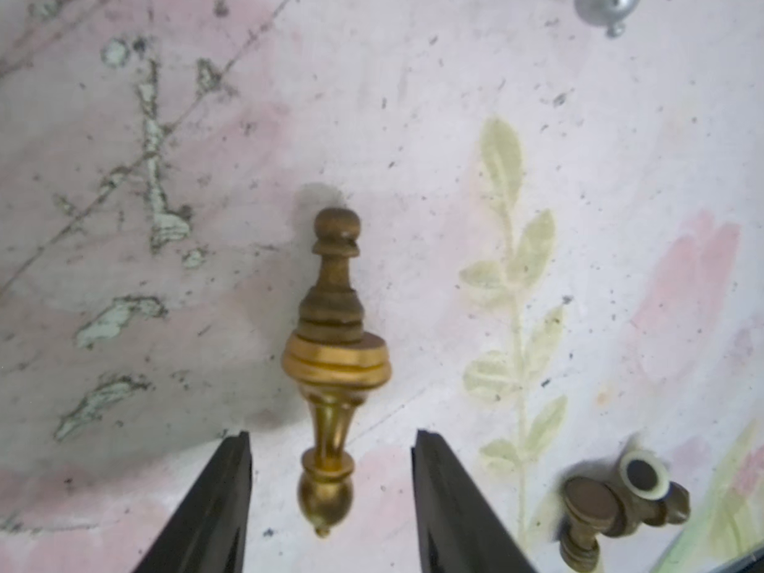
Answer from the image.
How far must the end effector move forward until its tips are level with the brown pawn at pixel x=331, y=275?
=> Approx. 2.0 cm
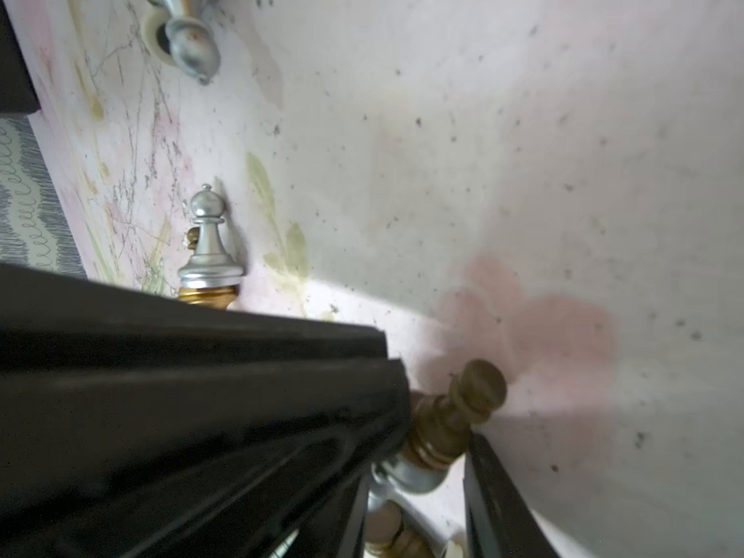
How far must the end effector move forward until its tips are level with the silver bishop at pixel x=184, y=33?
=> Approx. 5.2 cm
